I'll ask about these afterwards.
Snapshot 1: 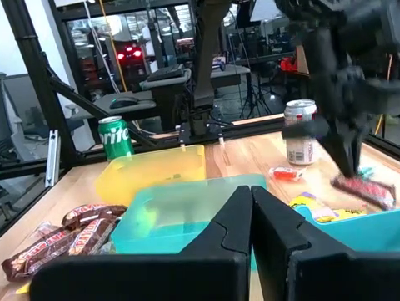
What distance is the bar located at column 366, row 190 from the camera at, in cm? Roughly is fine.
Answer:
36
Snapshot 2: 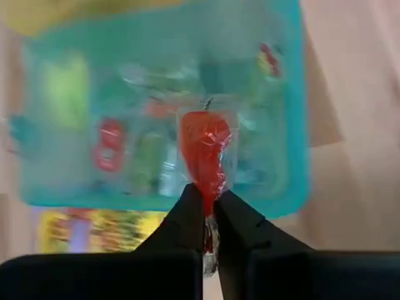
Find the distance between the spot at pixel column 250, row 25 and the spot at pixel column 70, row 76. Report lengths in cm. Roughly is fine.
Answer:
17
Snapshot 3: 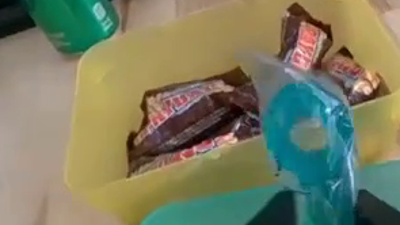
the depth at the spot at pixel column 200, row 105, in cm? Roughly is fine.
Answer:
29
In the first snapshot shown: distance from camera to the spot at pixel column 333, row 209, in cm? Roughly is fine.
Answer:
38
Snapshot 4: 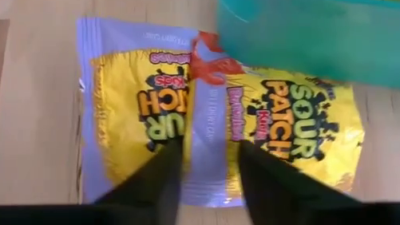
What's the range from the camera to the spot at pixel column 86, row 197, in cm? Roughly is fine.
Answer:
11
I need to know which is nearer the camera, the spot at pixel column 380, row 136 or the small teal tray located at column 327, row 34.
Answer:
small teal tray located at column 327, row 34
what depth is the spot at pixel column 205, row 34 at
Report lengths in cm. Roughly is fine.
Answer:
12
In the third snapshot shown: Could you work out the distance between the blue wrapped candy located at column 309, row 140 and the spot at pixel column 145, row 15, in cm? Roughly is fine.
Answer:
38
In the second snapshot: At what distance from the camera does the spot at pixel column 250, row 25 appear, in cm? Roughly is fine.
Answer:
22
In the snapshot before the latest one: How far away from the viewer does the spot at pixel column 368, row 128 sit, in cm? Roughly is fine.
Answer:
22
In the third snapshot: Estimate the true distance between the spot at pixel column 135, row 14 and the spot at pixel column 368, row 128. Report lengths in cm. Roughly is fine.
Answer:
30
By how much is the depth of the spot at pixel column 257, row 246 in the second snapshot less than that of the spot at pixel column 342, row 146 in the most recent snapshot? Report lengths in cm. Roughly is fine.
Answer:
5
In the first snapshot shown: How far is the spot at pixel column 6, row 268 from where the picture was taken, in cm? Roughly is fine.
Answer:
36
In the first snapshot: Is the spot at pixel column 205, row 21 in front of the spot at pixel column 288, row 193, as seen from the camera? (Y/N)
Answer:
N.
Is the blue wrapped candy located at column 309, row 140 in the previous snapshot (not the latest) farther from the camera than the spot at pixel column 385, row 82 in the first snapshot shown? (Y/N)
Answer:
N.
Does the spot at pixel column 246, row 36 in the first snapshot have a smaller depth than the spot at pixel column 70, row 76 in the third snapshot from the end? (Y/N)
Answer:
N.
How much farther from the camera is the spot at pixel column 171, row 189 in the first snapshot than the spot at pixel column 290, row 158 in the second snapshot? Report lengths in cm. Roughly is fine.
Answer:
21
